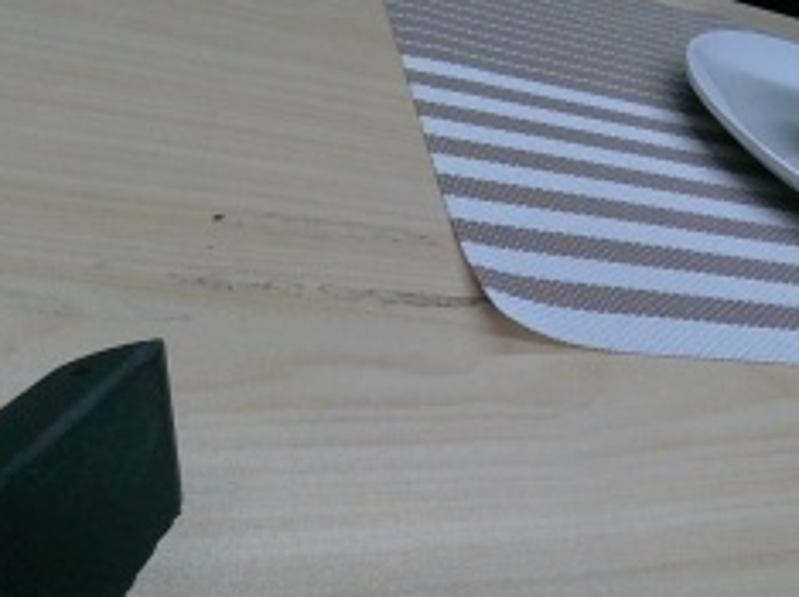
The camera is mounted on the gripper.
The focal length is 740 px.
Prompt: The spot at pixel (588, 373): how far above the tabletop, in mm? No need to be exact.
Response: It's 0 millimetres up.

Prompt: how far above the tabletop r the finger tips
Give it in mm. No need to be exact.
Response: The tips are 44 millimetres up.

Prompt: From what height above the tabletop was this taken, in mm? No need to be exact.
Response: It's 120 millimetres up.

